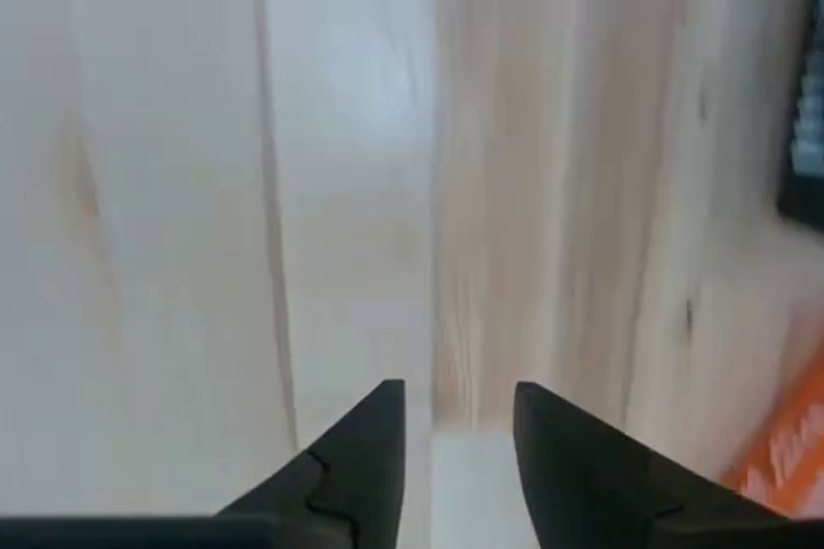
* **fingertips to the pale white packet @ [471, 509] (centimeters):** 10
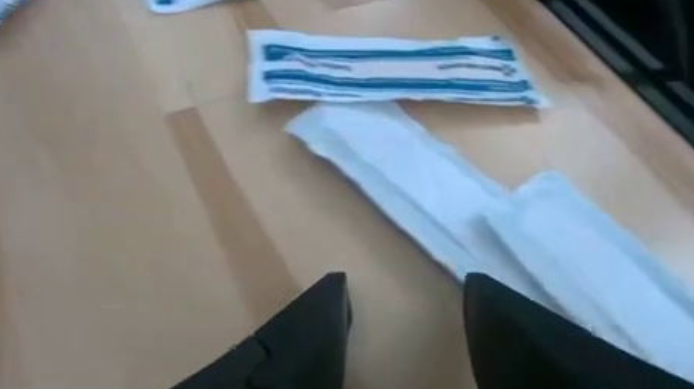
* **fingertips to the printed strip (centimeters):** 8
